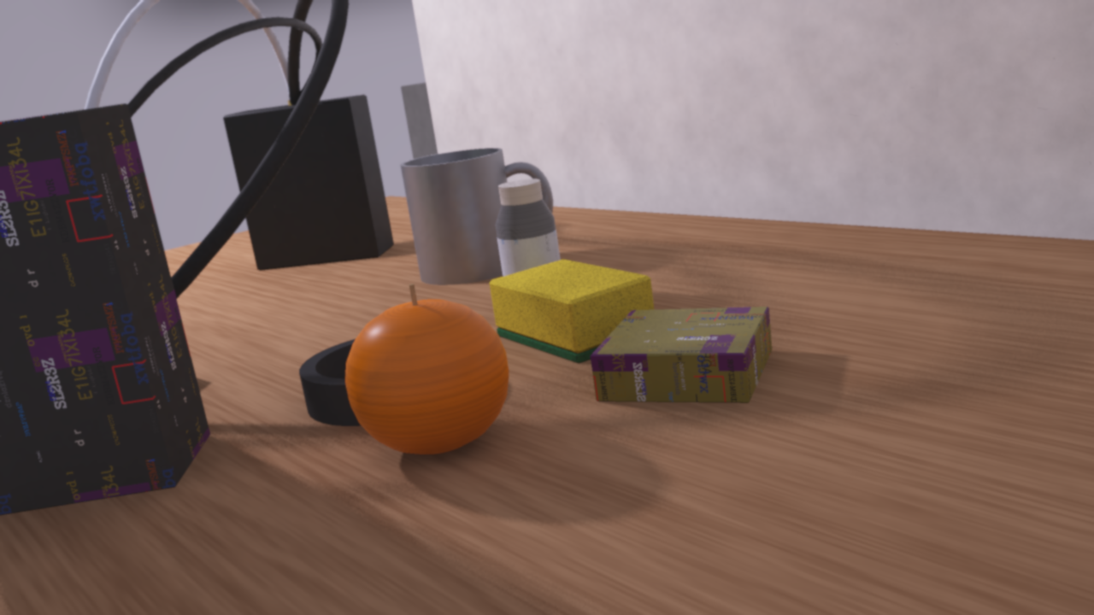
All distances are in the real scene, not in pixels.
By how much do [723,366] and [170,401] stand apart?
27.6 cm

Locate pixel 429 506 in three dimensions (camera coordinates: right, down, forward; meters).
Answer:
(-0.051, 0.086, 0.416)

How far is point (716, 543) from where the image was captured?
0.35 meters

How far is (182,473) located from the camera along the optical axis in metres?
0.48

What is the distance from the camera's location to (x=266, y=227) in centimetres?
96.1

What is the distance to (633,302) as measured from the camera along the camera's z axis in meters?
0.58

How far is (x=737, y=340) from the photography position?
1.602 feet

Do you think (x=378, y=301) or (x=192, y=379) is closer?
(x=192, y=379)

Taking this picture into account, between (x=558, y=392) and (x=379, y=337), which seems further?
(x=558, y=392)

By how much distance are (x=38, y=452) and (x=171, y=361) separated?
7.3cm

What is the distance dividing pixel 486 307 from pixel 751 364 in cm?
28.0

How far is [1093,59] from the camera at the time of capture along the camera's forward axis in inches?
28.69

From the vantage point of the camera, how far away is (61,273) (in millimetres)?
442

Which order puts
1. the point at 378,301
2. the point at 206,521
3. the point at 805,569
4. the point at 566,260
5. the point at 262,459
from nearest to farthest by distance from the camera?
the point at 805,569 < the point at 206,521 < the point at 262,459 < the point at 566,260 < the point at 378,301

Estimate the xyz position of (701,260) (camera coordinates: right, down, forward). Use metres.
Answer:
(0.122, -0.037, 0.765)

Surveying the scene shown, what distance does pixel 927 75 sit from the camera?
0.83 m

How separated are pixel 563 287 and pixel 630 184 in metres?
0.58
